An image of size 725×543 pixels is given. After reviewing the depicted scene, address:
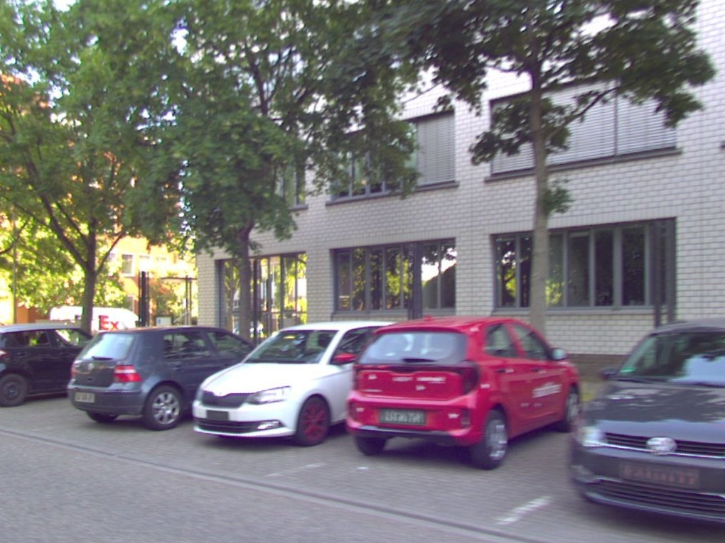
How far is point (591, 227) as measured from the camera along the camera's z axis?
17.5m

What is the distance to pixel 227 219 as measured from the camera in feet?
39.7

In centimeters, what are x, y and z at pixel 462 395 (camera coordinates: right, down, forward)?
(94, 116, 679)

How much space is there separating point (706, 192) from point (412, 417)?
11836 millimetres

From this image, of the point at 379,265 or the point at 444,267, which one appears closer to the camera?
the point at 444,267

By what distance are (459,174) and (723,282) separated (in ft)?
23.3

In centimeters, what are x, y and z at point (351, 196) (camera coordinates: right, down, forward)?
(-43, -247, 2447)

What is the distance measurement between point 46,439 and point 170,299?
5031 centimetres

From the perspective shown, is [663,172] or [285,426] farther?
[663,172]

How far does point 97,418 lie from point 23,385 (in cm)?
408

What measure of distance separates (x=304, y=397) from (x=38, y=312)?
1795 inches

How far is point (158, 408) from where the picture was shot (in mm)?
9626

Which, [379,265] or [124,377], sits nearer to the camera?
[124,377]

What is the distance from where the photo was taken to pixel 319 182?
23.1 metres

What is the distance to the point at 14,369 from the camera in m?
12.5

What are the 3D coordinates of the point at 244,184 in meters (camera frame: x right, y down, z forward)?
(-2.09, -1.48, 12.50)

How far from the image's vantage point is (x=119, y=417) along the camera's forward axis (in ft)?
30.6

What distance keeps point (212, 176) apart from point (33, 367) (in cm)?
502

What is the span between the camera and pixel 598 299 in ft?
69.9

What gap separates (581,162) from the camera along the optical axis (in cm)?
1795

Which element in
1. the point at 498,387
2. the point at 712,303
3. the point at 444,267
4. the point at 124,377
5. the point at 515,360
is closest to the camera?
the point at 498,387

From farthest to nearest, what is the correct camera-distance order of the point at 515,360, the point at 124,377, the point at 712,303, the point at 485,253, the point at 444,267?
the point at 444,267, the point at 485,253, the point at 712,303, the point at 124,377, the point at 515,360

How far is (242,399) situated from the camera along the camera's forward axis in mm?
8142
